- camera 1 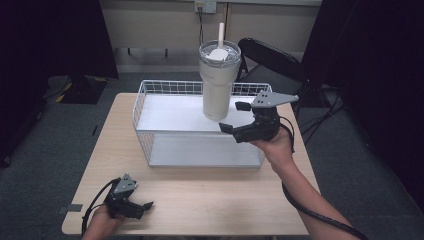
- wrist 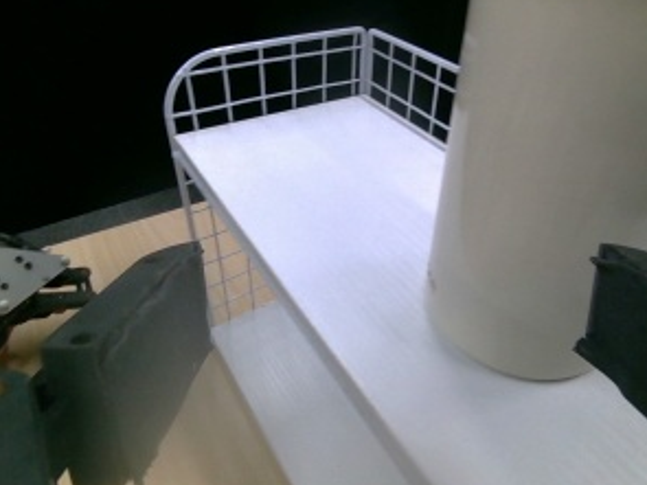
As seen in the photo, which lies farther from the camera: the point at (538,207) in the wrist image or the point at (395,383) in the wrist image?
point at (395,383) in the wrist image
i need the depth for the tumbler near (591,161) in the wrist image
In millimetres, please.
113
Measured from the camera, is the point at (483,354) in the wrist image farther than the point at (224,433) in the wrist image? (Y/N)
N
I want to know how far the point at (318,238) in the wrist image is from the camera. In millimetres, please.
235
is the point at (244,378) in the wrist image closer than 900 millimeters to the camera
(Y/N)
Y
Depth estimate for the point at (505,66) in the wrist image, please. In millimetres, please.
118
